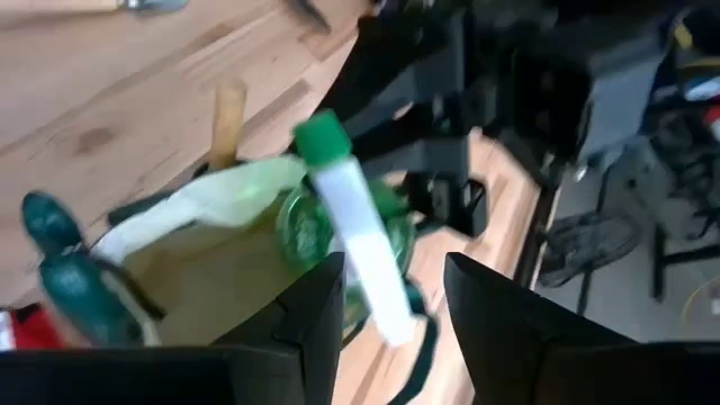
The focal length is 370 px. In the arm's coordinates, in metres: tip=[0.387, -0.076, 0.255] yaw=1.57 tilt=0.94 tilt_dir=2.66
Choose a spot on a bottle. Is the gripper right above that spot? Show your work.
Bottle: at (354, 225)
Where the gripper would land: (370, 276)
Offset right in the image: about -0.011 m
Offset up in the image: about 0.014 m
Image right, in the arm's axes = (cos(yaw), sin(yaw)) = (cos(1.57), sin(1.57)) = (0.001, 1.000)
Image up, in the arm's axes = (-sin(yaw), cos(yaw)) = (-1.000, 0.001)
Move = offset right * image right + offset up * image up = -0.011 * (0.001, 1.000) + 0.014 * (-1.000, 0.001) = (-0.014, -0.011) m
New position = tip + move = (0.387, -0.076) + (-0.014, -0.011) = (0.373, -0.087) m
Length of the move = sqrt((-0.014)^2 + (-0.011)^2) = 0.018 m
Lined up (within 0.02 m)? 0.018 < 0.02, so yes
